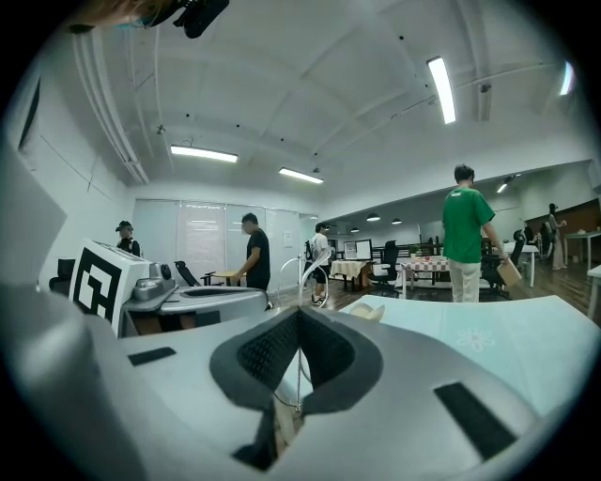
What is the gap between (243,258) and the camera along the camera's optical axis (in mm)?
3274

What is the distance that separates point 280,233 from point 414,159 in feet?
12.606

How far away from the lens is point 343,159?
11.830 ft

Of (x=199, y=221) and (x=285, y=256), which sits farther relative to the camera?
(x=285, y=256)

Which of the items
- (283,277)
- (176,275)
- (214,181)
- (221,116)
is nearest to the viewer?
(221,116)

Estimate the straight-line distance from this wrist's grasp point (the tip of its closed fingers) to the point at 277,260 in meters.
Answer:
3.775

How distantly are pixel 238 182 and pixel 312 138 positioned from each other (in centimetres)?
213.3

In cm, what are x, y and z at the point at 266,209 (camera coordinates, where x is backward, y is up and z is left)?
(-377.3, 80.8, 92.9)

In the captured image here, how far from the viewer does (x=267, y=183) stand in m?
3.854

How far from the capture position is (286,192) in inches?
165.12

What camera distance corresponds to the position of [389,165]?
2.938m

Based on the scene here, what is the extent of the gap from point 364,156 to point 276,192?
8.903ft

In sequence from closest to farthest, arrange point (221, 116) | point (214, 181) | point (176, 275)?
point (221, 116) < point (176, 275) < point (214, 181)

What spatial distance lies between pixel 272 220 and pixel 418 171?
3774 mm

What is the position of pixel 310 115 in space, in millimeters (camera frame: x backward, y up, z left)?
(-2222, 2383, -197)

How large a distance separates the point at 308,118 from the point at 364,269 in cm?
347.1

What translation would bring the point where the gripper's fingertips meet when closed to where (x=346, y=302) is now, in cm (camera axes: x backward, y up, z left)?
(-239.1, -115.8, -88.0)

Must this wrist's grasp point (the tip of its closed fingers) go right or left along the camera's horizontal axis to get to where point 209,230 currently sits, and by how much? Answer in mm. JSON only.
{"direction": "left", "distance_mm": 2051}

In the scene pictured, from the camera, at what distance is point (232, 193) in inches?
129.58

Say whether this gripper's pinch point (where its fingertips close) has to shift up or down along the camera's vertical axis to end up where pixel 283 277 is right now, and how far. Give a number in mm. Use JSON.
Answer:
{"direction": "down", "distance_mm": 1034}

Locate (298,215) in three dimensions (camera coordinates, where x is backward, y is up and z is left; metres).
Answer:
(-4.353, 0.712, 0.063)

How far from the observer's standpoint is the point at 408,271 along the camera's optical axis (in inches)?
79.28

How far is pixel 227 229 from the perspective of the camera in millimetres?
3134

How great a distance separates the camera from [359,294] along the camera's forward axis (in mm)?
2758

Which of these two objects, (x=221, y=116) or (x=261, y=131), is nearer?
(x=221, y=116)

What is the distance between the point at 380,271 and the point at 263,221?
3.016 m
